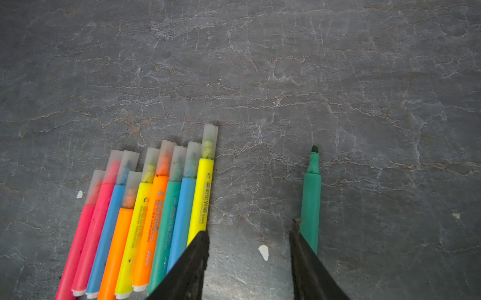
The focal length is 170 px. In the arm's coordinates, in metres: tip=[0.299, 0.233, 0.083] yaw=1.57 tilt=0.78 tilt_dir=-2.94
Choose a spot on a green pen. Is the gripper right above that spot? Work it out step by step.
Green pen: at (311, 198)
Spot straight below the gripper: (258, 223)
Error right in the image ≈ 0.048 m
Error up in the image ≈ 0.021 m
Image right, in the arm's axes = (cos(yaw), sin(yaw)) = (cos(1.57), sin(1.57)) = (0.001, 1.000)
Image up, in the arm's axes = (-sin(yaw), cos(yaw)) = (-1.000, 0.001)
Move = error right × image right + error up × image up = 0.048 × (0.001, 1.000) + 0.021 × (-1.000, 0.001) = (-0.021, 0.048) m
Target = tip + move = (0.299, 0.233) + (-0.021, 0.048) = (0.278, 0.281) m
Length of the move = √((-0.021)² + 0.048²) = 0.052 m
Lined up (within 0.02 m)? 0.052 ≥ 0.02, so no
